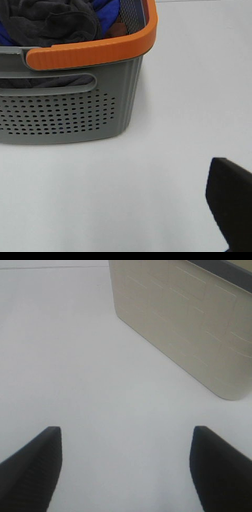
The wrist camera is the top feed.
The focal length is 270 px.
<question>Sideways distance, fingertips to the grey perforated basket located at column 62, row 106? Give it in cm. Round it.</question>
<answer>4 cm to the left</answer>
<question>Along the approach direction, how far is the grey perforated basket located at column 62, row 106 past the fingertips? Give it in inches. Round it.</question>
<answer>9 in</answer>
